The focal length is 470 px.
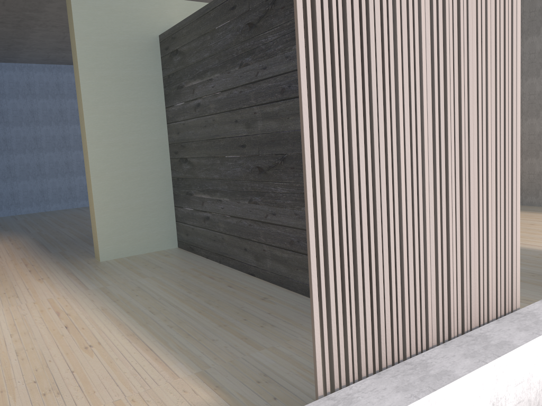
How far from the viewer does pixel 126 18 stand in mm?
4459

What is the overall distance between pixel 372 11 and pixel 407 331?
105 cm

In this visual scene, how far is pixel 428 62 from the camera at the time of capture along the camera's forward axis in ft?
5.16

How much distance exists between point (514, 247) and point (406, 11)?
1.07 m

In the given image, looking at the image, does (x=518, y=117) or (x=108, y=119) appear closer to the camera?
(x=518, y=117)

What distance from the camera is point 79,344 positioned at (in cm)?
254

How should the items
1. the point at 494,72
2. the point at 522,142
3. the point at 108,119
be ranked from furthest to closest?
1. the point at 522,142
2. the point at 108,119
3. the point at 494,72

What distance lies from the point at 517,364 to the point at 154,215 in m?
3.75

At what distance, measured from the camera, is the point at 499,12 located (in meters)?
1.79

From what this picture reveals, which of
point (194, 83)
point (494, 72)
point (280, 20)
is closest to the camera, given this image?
point (494, 72)

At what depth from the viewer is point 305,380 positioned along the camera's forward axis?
6.59ft

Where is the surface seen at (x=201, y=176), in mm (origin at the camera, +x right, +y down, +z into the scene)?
(-620, -235, 4210)

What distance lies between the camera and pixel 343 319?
1.48m

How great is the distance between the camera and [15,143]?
8631 mm

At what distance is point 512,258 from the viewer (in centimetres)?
196

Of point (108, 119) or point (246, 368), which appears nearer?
point (246, 368)

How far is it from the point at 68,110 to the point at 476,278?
29.3 ft

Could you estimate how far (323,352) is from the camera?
143cm

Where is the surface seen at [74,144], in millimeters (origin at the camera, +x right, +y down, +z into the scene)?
(-3845, -1147, 9202)

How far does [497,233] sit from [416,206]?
20.3 inches

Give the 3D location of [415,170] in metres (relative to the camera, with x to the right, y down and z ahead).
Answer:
(0.48, -0.11, 1.57)

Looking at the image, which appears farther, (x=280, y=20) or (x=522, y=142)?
(x=522, y=142)

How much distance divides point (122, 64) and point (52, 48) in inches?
157
